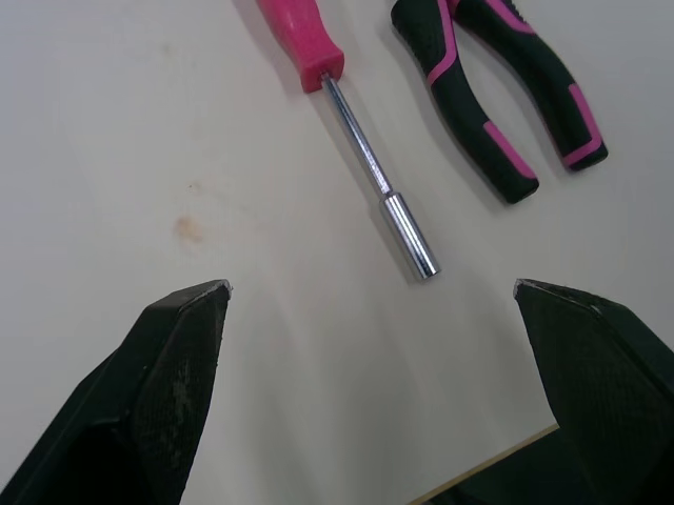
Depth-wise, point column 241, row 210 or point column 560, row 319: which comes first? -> point column 560, row 319
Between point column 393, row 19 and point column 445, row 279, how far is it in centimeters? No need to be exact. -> 11 cm
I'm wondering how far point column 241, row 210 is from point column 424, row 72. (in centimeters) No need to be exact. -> 9 cm
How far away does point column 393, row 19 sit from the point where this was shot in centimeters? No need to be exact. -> 18 cm
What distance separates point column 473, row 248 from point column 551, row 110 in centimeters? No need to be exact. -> 6 cm
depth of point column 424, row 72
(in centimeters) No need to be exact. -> 17 cm
